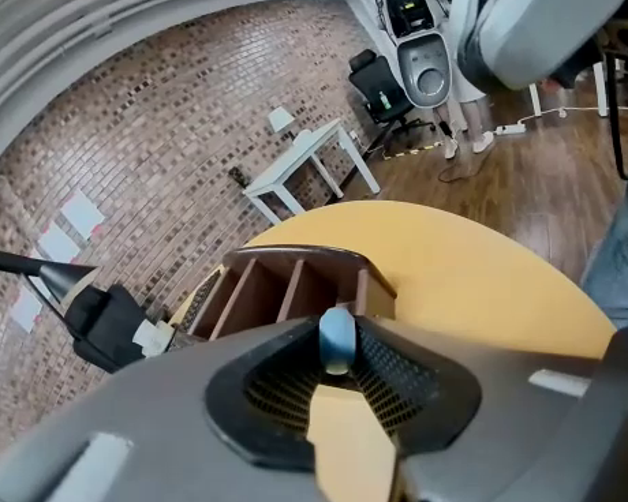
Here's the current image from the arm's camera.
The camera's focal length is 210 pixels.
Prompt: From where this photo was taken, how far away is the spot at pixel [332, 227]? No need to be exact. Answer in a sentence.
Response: It's about 0.4 meters away.

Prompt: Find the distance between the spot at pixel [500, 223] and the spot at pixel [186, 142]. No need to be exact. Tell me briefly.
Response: Close to 2.2 meters.

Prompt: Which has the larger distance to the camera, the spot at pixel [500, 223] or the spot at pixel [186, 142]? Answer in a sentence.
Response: The spot at pixel [186, 142] lies farther out.

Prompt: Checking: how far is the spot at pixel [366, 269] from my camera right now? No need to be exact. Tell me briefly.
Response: Roughly 0.2 meters from the viewpoint.

